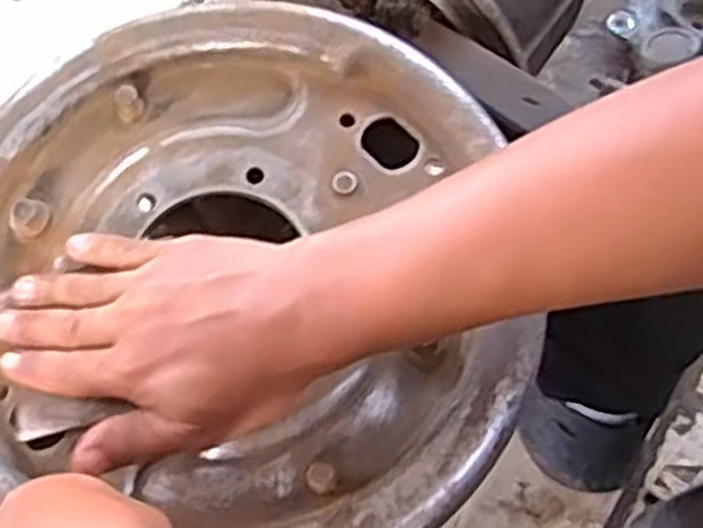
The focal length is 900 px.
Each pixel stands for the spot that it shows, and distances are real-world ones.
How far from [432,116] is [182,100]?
13.2 centimetres

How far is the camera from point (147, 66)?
0.475 metres

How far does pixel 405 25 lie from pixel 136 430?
0.262 m

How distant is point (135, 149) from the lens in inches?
18.56

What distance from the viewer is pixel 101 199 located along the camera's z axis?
45.7cm

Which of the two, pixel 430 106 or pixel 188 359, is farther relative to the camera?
pixel 430 106

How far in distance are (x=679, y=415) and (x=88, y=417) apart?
1.837 ft

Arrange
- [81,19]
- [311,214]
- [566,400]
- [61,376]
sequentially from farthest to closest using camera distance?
[81,19], [566,400], [311,214], [61,376]

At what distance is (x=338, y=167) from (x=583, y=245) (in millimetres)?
162

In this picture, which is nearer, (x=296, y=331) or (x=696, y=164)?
(x=696, y=164)

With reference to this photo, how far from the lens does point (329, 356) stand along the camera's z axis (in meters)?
0.362

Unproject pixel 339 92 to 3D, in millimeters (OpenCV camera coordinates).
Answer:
(-7, -88, 472)

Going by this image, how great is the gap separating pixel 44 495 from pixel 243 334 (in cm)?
10.2

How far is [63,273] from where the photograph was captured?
43.6cm

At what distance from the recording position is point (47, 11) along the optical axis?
946mm

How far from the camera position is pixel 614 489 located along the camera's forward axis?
733 millimetres

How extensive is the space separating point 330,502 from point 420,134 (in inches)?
7.41

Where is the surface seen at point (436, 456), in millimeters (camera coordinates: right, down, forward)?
(37, 84, 397)

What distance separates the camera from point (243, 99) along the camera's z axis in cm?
48.0

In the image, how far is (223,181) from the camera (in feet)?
1.500

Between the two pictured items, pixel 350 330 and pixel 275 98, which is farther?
pixel 275 98

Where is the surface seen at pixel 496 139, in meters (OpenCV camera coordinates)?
(0.069, -0.060, 0.447)

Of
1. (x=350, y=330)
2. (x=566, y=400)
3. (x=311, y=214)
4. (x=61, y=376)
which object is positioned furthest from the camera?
(x=566, y=400)
